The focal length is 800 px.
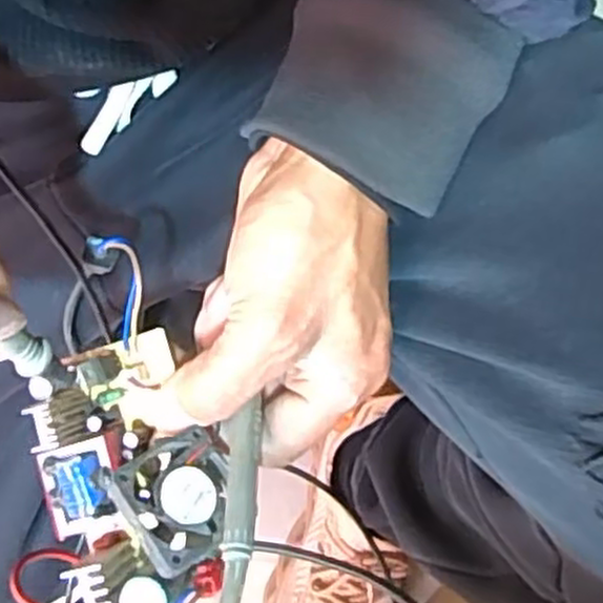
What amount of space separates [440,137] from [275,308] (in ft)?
0.283

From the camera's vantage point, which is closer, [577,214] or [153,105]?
[577,214]

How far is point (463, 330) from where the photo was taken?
298 millimetres

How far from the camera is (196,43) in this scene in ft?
1.041

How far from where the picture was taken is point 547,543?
32.0 cm

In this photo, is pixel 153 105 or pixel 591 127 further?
pixel 153 105

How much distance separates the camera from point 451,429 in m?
0.329

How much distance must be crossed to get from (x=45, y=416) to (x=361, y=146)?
0.486 feet

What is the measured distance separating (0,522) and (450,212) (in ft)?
1.182

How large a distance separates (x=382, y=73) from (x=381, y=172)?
3.4 centimetres

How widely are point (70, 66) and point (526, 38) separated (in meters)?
0.179

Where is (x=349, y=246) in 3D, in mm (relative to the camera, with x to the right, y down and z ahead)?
(16, -20, 280)

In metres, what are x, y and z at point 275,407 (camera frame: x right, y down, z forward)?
(-0.010, 0.040, 0.307)

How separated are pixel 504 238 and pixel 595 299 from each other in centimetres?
3.9

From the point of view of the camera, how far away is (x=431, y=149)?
0.942ft

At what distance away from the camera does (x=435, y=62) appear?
276 mm

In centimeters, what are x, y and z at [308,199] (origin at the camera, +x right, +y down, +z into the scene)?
(0.2, -3.6, 27.4)

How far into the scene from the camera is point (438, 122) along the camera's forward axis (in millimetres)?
284

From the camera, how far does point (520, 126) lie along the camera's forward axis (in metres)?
0.297

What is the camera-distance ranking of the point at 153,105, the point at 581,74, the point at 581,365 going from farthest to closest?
the point at 153,105 → the point at 581,74 → the point at 581,365

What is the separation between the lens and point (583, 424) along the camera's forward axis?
26.7 centimetres

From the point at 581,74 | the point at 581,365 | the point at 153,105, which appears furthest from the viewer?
the point at 153,105

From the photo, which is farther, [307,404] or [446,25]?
[307,404]
